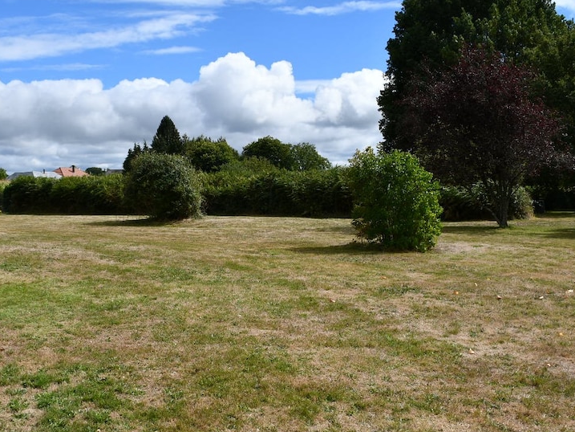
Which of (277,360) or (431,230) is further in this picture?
(431,230)

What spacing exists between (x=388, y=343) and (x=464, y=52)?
16.3 metres

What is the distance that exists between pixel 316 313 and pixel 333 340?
1189 mm

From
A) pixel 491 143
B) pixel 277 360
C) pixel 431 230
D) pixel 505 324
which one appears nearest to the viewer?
pixel 277 360

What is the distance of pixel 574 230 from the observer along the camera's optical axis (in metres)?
18.4

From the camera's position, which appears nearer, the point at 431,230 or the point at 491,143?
the point at 431,230

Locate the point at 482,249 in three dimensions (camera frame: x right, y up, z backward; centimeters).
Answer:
(425, -74, -1362)

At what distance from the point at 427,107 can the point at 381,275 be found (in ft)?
34.2

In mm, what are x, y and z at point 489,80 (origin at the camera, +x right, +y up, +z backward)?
(5900, 3954, -18369)

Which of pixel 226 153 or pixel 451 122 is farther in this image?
pixel 226 153

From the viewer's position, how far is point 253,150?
228 ft

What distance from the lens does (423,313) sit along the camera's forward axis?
728cm

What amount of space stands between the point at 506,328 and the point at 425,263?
467 cm

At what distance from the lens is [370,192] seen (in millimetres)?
13455

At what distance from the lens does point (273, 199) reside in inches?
1139

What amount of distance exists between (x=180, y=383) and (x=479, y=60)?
57.2ft

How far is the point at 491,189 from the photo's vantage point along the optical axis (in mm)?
19929

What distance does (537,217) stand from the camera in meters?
25.5

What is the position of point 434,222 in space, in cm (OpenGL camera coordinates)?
(312, -14, -1322)

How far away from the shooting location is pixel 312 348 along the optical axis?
5800mm

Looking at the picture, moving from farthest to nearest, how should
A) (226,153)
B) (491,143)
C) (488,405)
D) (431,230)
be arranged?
(226,153) > (491,143) > (431,230) > (488,405)

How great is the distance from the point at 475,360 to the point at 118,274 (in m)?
6.35

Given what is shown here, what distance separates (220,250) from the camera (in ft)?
44.4
